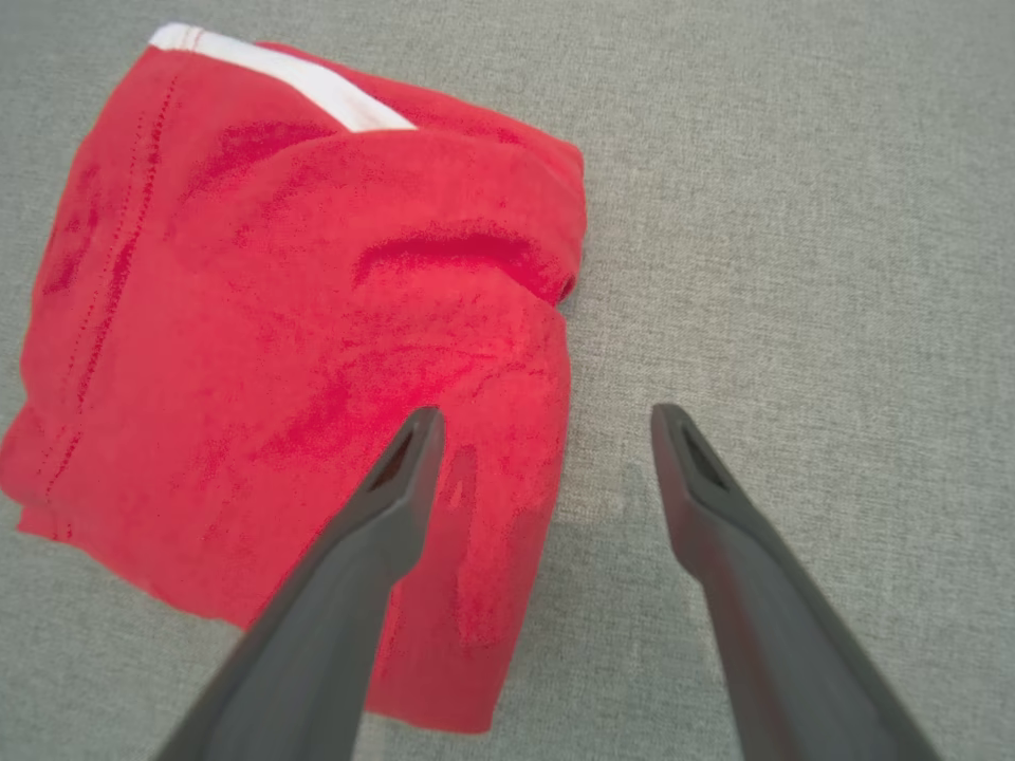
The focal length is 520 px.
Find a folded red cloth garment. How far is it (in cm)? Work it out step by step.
Pixel: (293, 316)
Opposite edges: (226, 622), (392, 81)
Span in the image = sqrt((392 - 226)**2 + (622 - 81)**2) = 566 px
Real span ~ 15.7 cm
Distance = focal length * real span / span in the image = 520 * 15.7 / 566 = 14.4 cm
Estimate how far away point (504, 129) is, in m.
0.155
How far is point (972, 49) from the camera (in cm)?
21.9
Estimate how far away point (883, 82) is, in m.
0.211
